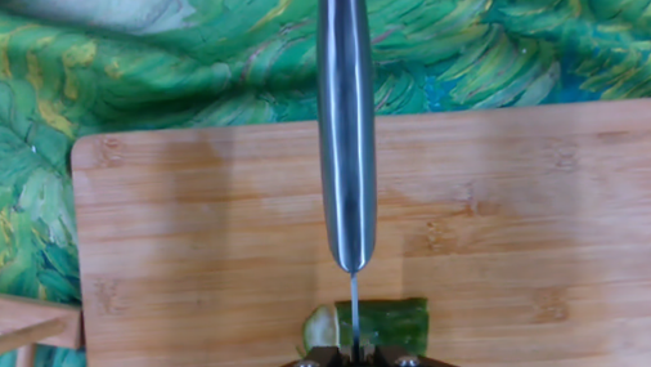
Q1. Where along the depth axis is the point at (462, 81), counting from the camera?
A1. approximately 328 millimetres

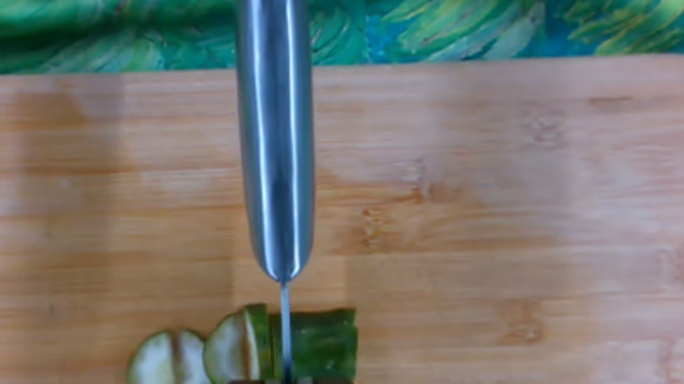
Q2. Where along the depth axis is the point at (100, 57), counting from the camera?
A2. approximately 320 millimetres

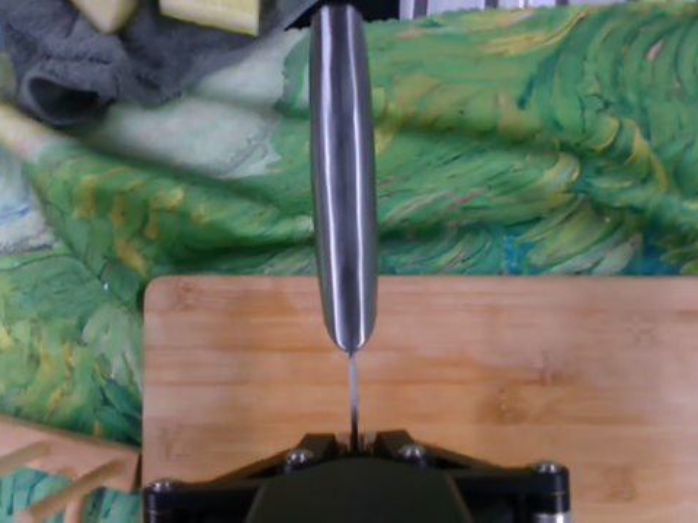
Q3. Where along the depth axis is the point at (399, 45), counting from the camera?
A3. approximately 379 millimetres

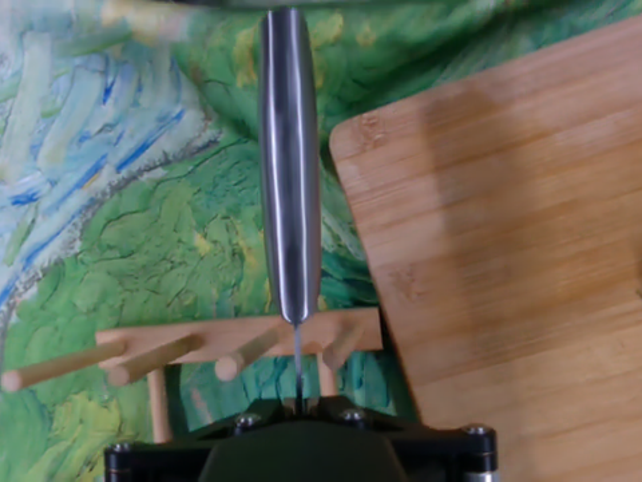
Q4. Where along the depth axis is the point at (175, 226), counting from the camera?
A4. approximately 337 millimetres

